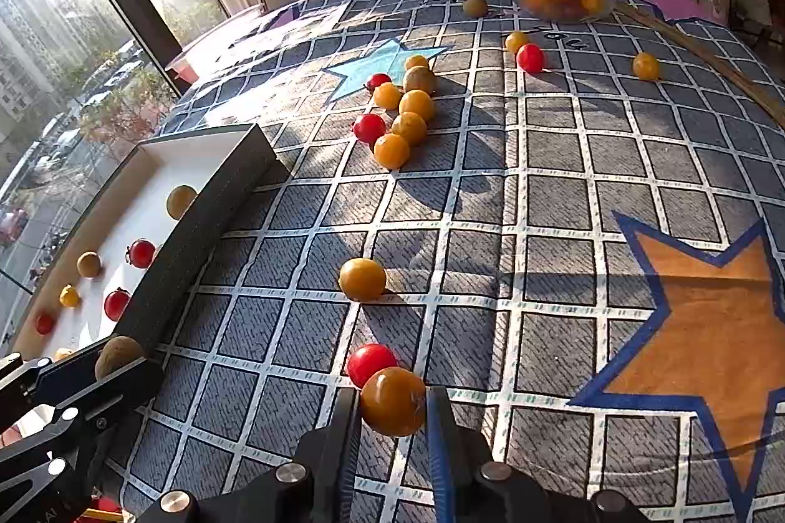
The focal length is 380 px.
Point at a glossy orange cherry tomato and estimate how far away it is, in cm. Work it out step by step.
Pixel: (394, 396)
Edge pixels: (392, 367), (392, 436)
Apparent size = 436 − 367 = 69 px
Real size ≈ 2.2 cm
Depth = focal length × real size / apparent size = 380 × 2.2 / 69 = 12.1 cm
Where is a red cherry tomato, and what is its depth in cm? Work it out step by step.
Pixel: (370, 357)
Edge pixels: (348, 374), (390, 350)
Apparent size = √((390 − 348)² + (374 − 350)²) = 48 px
Real size ≈ 2.0 cm
Depth = focal length × real size / apparent size = 380 × 2.0 / 48 = 15.8 cm
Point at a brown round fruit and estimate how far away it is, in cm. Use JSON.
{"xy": [120, 351], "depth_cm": 13.7}
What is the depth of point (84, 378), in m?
0.14
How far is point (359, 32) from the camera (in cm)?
36.2
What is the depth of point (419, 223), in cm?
19.6
